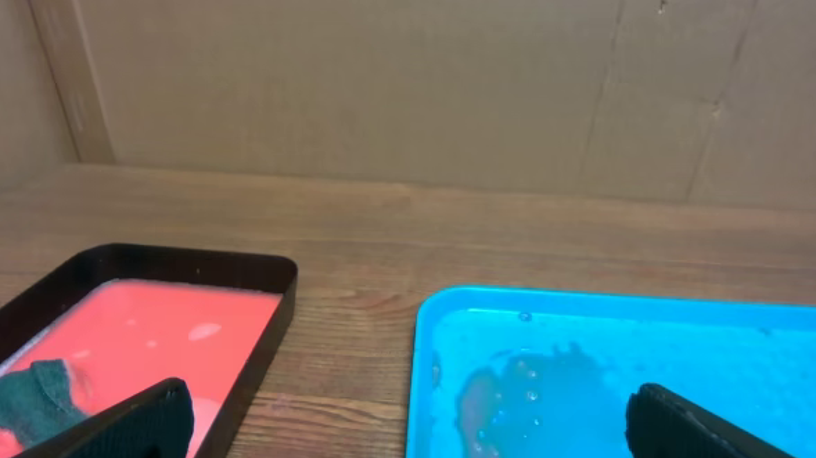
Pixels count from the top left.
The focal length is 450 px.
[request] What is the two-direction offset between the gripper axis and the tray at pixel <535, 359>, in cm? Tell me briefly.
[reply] Go 9.3 centimetres to the right and 15.2 centimetres down.
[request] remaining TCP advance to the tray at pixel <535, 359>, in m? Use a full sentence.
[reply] For the fingertips to be even with the tray at pixel <535, 359>, the arm must advance 0.193 metres.
